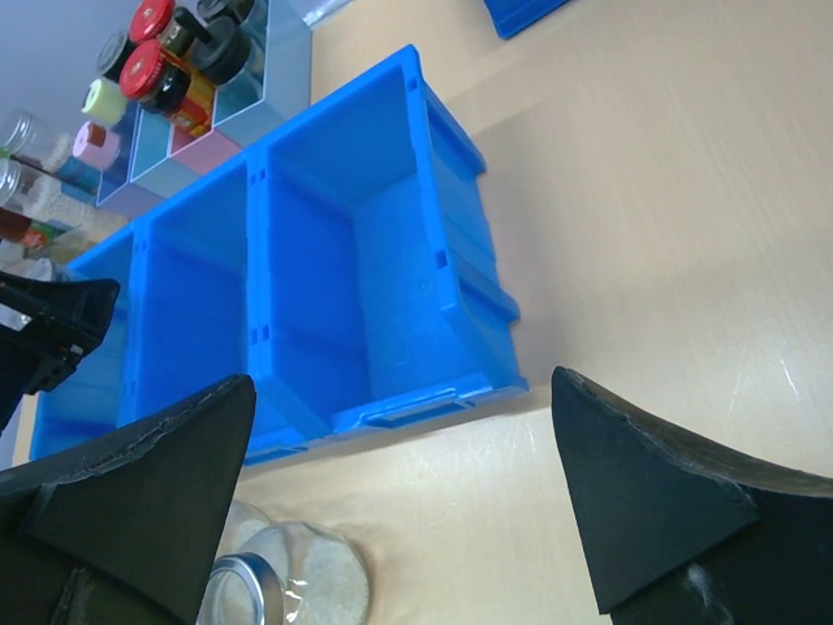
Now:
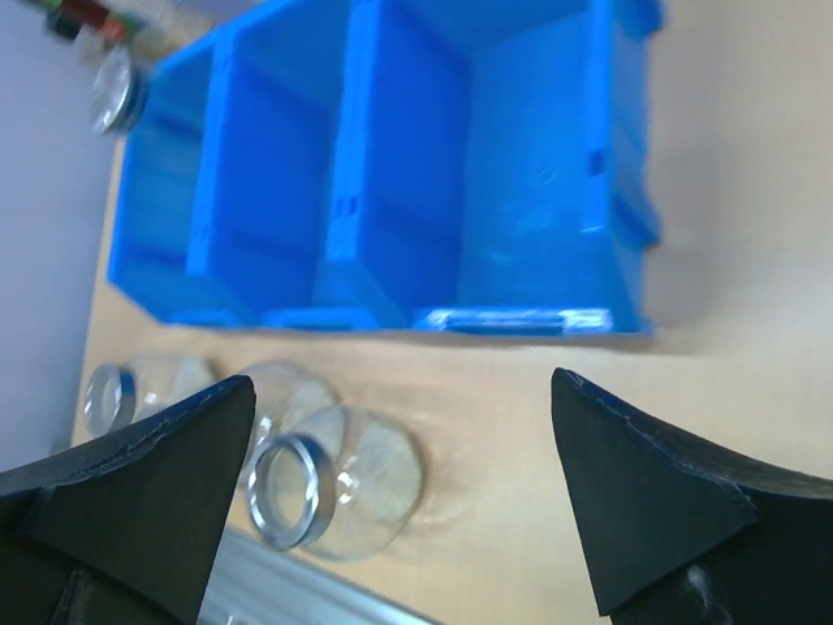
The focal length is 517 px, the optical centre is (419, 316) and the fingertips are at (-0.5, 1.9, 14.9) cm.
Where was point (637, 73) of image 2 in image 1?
[472, 202]
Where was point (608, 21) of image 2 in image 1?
[430, 157]
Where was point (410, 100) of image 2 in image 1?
[305, 247]
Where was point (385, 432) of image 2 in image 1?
[328, 545]
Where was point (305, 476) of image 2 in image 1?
[252, 595]
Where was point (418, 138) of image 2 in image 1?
[316, 276]
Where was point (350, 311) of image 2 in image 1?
[277, 433]
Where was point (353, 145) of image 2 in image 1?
[260, 285]
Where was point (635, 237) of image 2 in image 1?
[498, 318]
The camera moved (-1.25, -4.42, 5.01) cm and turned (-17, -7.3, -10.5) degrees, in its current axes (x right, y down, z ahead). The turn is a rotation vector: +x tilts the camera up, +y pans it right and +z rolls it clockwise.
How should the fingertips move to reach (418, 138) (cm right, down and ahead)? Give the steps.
In image 1: (316, 276)
Lens distortion: small
With the camera's turn undone = (316, 276) rotated by (17, 7.3, 10.5) degrees = (402, 102)
Shift in y = 102 − 138 = -36 px
Pixels from centre = 102 − 316 = -214 px
Depth = (focal length × move down − pixels from centre × move ahead) ÷ shift = (517 × (-4.42) − (-214) × 5.01) ÷ (-36) = (-2285.14 − (-1072.14)) ÷ (-36) = -1213 ÷ (-36) = 33.7 cm
Right of the camera = (x − centre x) × depth ÷ focal length = (418 − 419) × 33.7 ÷ 517 = -0.1 cm
Down from the camera = (y − centre y) × depth ÷ focal length = (138 − 316) × 33.7 ÷ 517 = -11.6 cm
Offset = (right, down, depth) − fingertips = (-0.1, -11.6, 33.7) − (-0.5, 1.9, 14.9) = (0.4, -13.5, 18.8) cm
Between the fingers? no
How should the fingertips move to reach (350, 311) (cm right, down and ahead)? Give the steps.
In image 1: (277, 433)
Lens distortion: small
With the camera's turn undone = (277, 433) rotated by (17, 7.3, 10.5) degrees = (343, 257)
Shift in y = 257 − 311 = -54 px
Pixels from centre = 257 − 316 = -59 px
Depth = (focal length × move down − pixels from centre × move ahead) ÷ shift = (517 × (-4.42) − (-59) × 5.01) ÷ (-54) = (-2285.14 − (-295.59)) ÷ (-54) = -1989.55 ÷ (-54) = 36.8 cm
Right of the camera = (x − centre x) × depth ÷ focal length = (350 − 419) × 36.8 ÷ 517 = -4.9 cm
Down from the camera = (y − centre y) × depth ÷ focal length = (311 − 316) × 36.8 ÷ 517 = -0.4 cm
Offset = (right, down, depth) − fingertips = (-4.9, -0.4, 36.8) − (-0.5, 1.9, 14.9) = (-4.4, -2.3, 21.9) cm
Between the fingers? no
